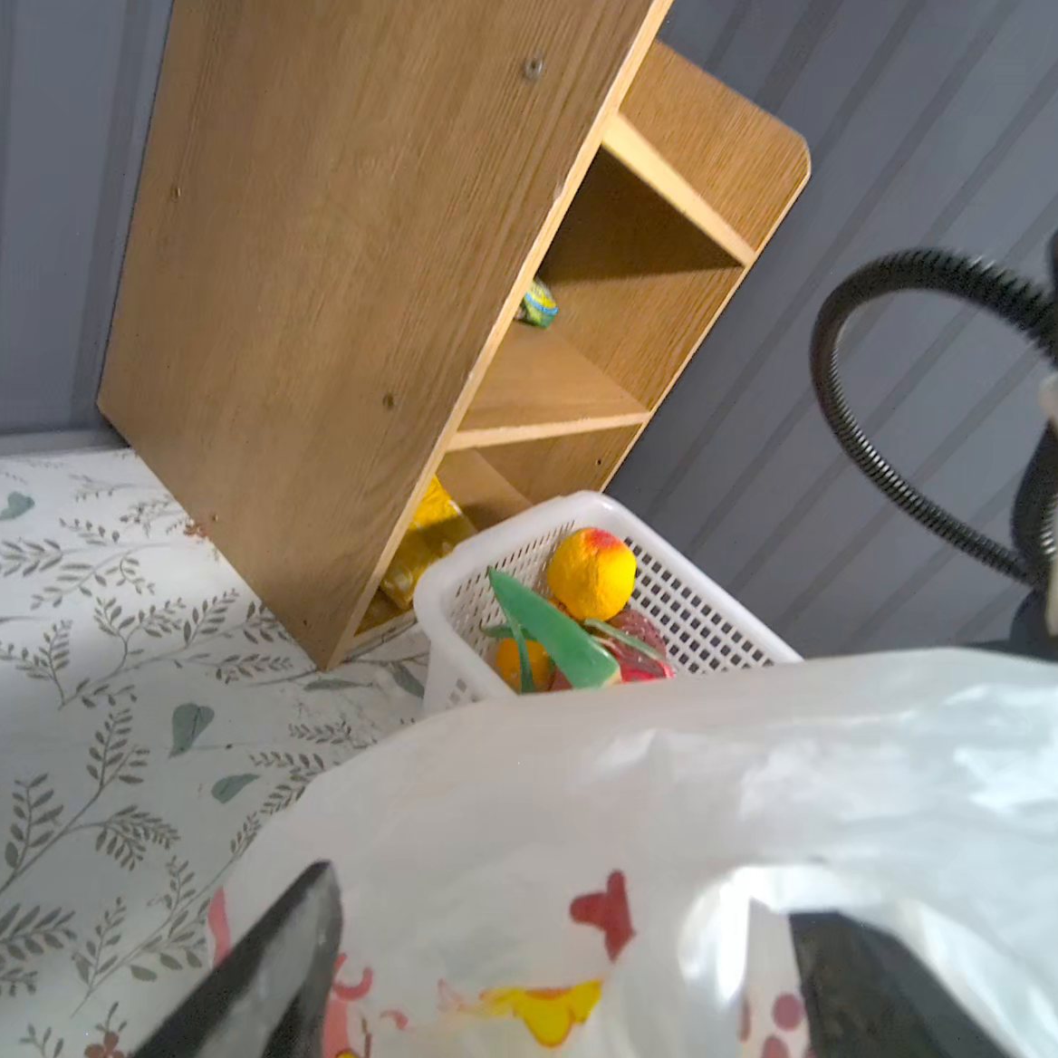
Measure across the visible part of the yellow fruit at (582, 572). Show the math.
Actual size ≈ 6.5 cm
Opposite edges: (548, 567), (634, 581)
Apparent size = √((634 - 548)² + (581 - 567)²) = 87 px
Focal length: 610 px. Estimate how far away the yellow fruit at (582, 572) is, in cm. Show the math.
Distance from the camera = focal length · actual size / apparent size = 610 · 6.5 / 87 = 45.6 cm
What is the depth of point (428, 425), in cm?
30.8
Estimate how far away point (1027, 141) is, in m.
0.450
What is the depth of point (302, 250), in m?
0.323
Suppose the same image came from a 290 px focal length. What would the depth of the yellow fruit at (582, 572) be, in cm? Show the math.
Distance from the camera = focal length · actual size / apparent size = 290 · 6.5 / 87 = 21.7 cm
